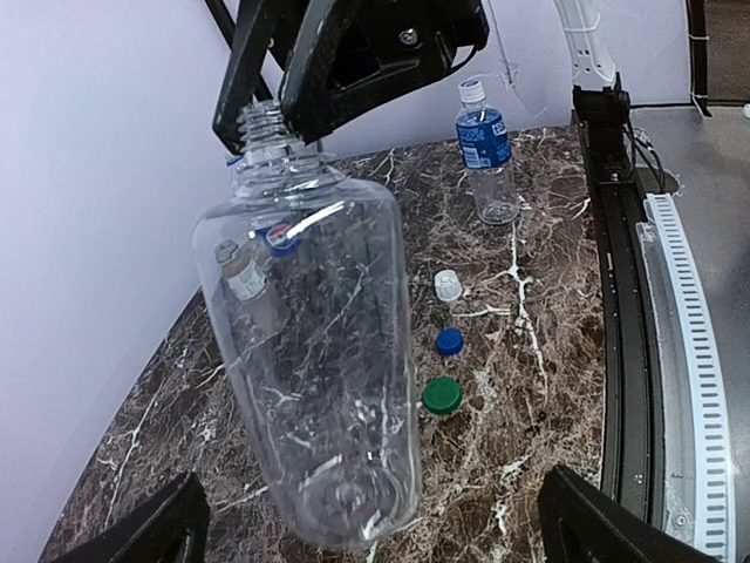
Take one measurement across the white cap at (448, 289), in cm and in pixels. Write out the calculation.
Real size ≈ 3.9 cm
Edge pixels: (442, 270), (452, 300)
Size in pixels = √((452 − 442)² + (300 − 270)²) = 32 px
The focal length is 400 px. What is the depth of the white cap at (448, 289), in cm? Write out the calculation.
Distance from the camera = focal length × real size / size in pixels = 400 × 3.9 / 32 = 48.8 cm
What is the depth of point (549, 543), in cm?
8.1
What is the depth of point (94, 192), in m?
0.589
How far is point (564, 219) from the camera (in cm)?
51.7
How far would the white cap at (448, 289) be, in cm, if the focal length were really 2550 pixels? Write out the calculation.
Distance from the camera = focal length × real size / size in pixels = 2550 × 3.9 / 32 = 310.8 cm
